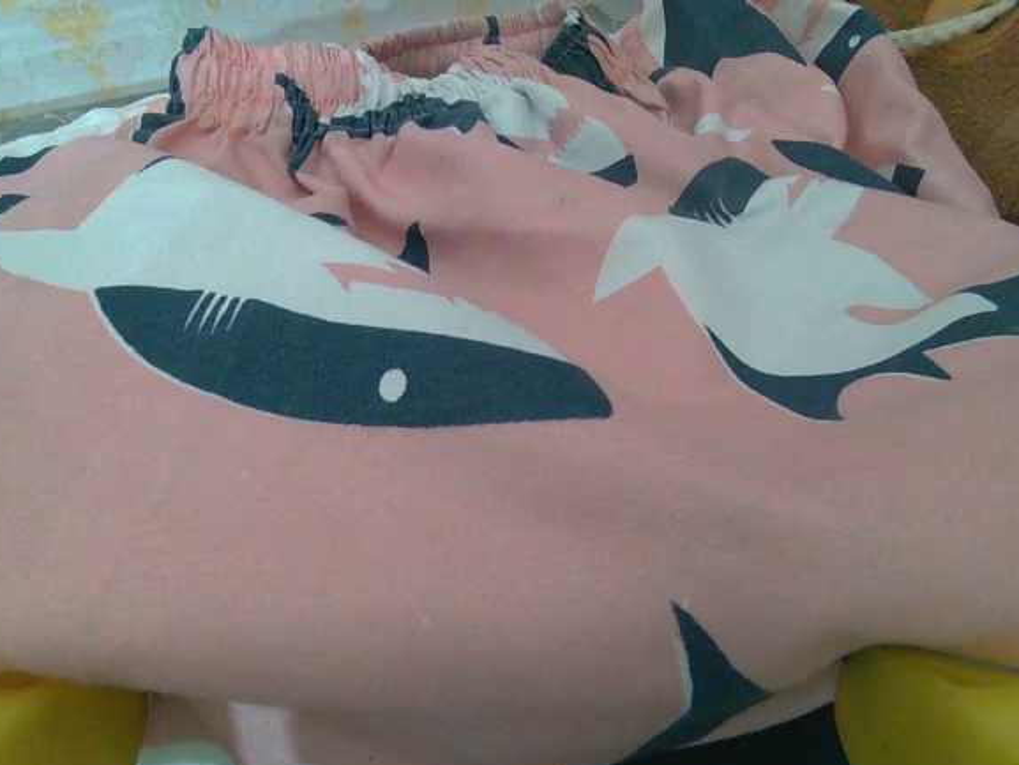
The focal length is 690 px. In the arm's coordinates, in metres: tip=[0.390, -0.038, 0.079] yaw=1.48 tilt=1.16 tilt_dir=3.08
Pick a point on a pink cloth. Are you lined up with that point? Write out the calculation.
Pink cloth: at (449, 530)
Spot straight below the gripper: (492, 678)
Error right in the picture ≈ -0.003 m
Error up in the picture ≈ 0.006 m
Picture right, in the arm's axes = (cos(yaw), sin(yaw)) = (cos(1.48), sin(1.48)) = (0.091, 0.996)
Picture up, in the arm's axes = (-sin(yaw), cos(yaw)) = (-0.996, 0.091)
Move = error right * picture right + error up * picture up = -0.003 * (0.091, 0.996) + 0.006 * (-0.996, 0.091) = (-0.006, -0.002) m
Goal = tip + move = (0.390, -0.038) + (-0.006, -0.002) = (0.384, -0.040) m
Length of the move = sqrt((-0.006)^2 + (-0.002)^2) = 0.006 m
Lined up (within 0.02 m)? 0.006 < 0.02, so yes
